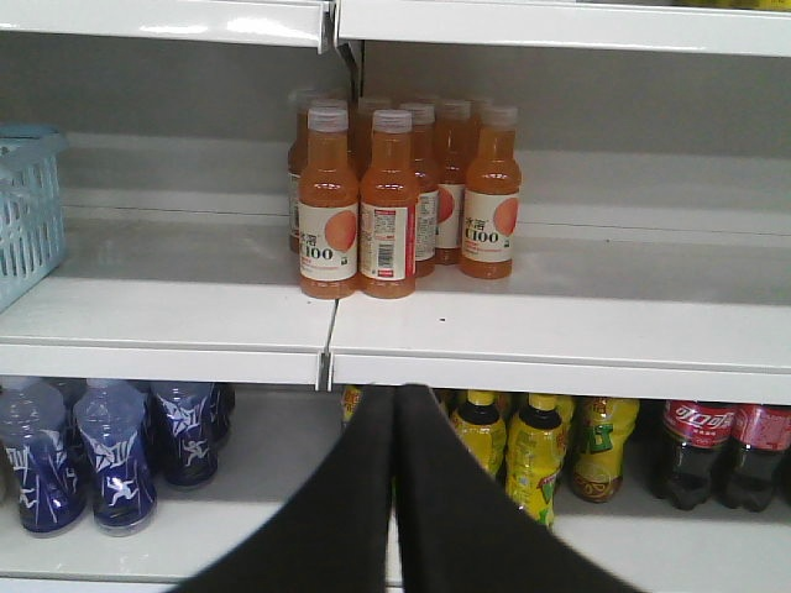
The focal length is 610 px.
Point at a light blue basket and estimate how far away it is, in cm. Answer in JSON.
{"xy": [31, 213], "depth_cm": 63.3}
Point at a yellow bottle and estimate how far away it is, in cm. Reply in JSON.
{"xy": [537, 439], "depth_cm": 68.1}
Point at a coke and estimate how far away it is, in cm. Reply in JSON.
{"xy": [696, 433], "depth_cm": 75.5}
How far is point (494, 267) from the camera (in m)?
0.730
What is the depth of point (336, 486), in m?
0.080
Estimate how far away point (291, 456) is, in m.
0.872
